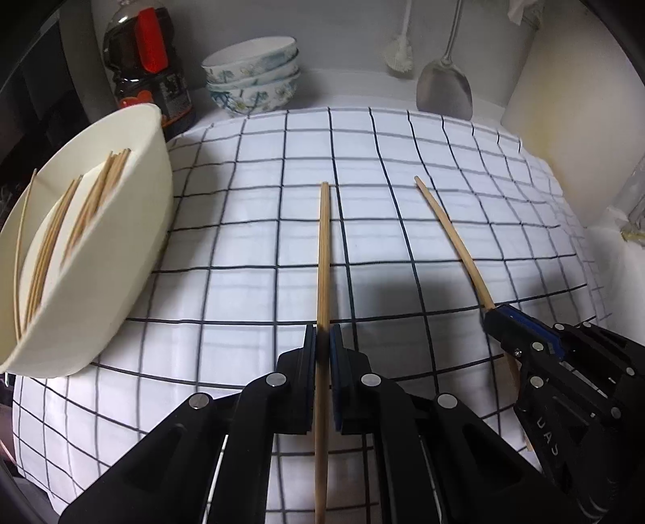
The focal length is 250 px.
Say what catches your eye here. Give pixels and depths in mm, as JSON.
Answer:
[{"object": "checked cloth", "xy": [257, 250], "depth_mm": 166}, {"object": "wooden chopstick", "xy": [324, 250], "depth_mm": 164}, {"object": "cream oval tub", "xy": [132, 258], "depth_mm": 118}]

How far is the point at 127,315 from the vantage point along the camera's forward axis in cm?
13.6

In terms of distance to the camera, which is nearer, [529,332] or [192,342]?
[529,332]

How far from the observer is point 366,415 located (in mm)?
67

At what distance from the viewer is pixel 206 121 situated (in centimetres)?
27.3

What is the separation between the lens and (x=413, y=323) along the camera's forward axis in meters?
0.14

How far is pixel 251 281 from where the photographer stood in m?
0.15

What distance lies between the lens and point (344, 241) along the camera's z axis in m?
0.17

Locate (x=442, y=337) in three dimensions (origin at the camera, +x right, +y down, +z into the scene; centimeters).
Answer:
(7.6, 4.4, 14.0)

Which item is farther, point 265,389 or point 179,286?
point 179,286

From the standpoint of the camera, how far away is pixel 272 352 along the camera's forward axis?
0.13 meters

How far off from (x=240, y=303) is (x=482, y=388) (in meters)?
0.17

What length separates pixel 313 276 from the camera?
0.522 ft

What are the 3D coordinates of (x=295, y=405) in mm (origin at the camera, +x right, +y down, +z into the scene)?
(-9, 43, 69)

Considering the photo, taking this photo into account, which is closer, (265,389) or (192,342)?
(265,389)

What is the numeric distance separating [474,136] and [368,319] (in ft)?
0.92

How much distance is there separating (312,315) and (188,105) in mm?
321

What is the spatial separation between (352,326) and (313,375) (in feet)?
0.21
